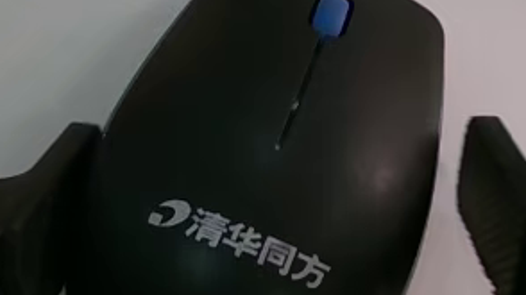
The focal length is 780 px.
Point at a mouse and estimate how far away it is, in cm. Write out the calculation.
Location: (269, 149)
Endpoints: (91, 161), (418, 254)
Size in pixels = √((418 - 91)² + (254 - 161)²) = 340 px
Real size ≈ 6.2 cm
Depth = focal length × real size / size in pixels = 780 × 6.2 / 340 = 14.2 cm
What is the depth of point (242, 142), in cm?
13.7
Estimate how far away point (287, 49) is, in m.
0.150
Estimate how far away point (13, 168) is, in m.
0.176
